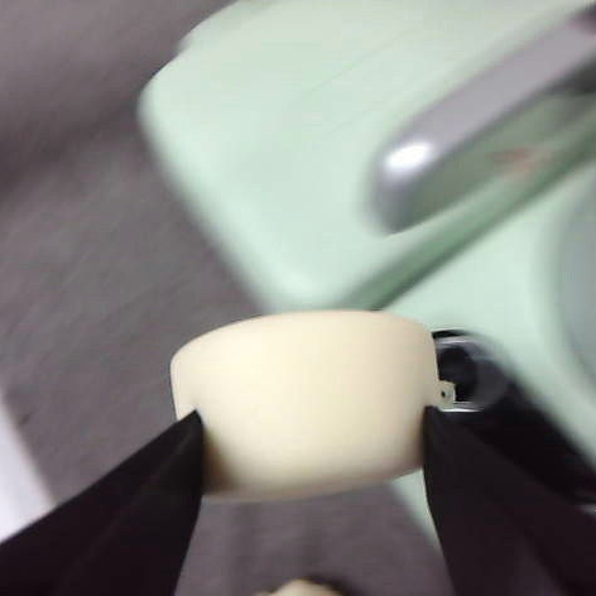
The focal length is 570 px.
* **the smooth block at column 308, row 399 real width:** 3.3 centimetres.
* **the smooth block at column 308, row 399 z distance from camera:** 10.4 centimetres.
